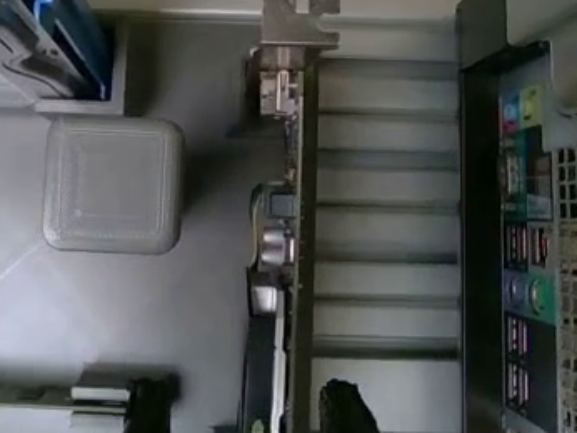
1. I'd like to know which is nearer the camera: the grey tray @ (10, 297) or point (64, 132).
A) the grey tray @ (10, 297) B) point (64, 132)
B
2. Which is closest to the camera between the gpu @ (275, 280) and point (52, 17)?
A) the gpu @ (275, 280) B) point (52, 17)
B
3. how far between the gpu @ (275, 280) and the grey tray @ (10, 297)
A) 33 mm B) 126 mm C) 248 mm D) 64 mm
B
